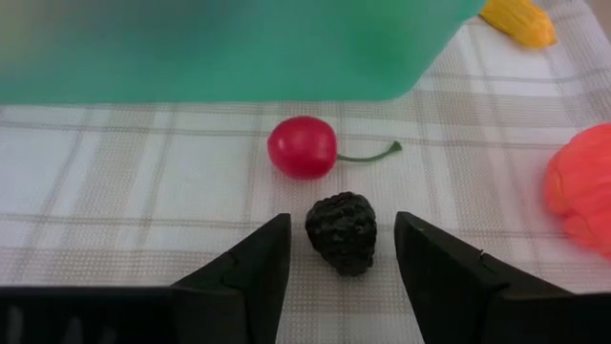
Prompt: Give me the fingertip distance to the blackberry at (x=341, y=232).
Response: 1.1 cm.

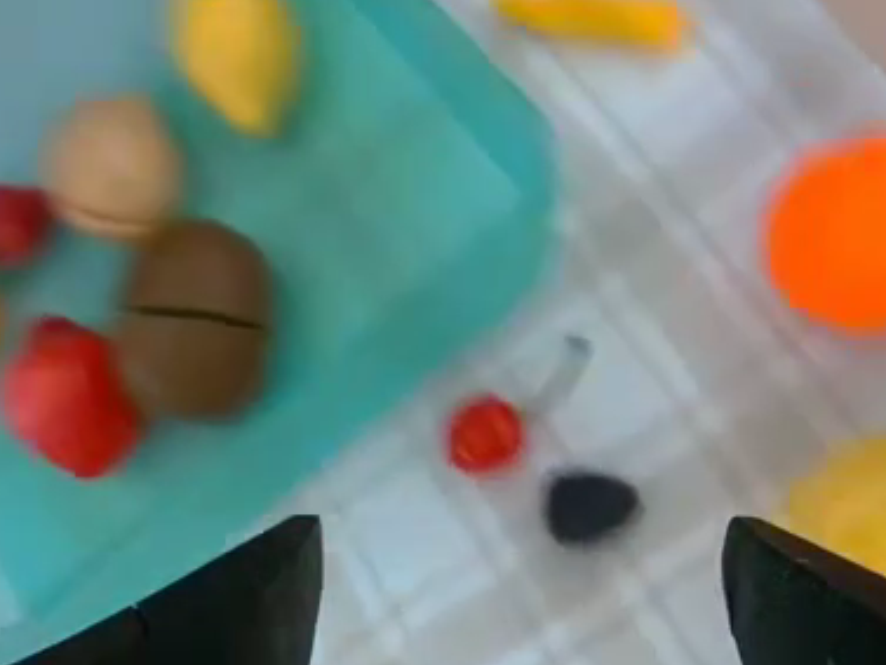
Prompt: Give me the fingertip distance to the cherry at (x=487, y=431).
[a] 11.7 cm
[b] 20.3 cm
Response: a

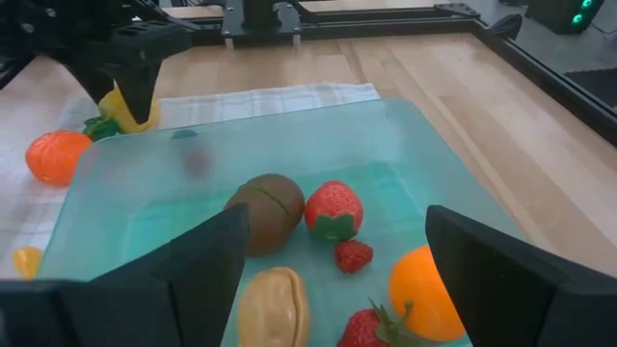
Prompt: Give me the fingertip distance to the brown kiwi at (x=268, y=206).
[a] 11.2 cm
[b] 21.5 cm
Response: a

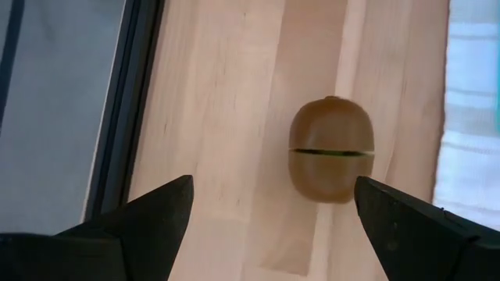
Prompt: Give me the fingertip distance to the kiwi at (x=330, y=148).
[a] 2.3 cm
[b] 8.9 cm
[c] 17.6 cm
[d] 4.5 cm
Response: d

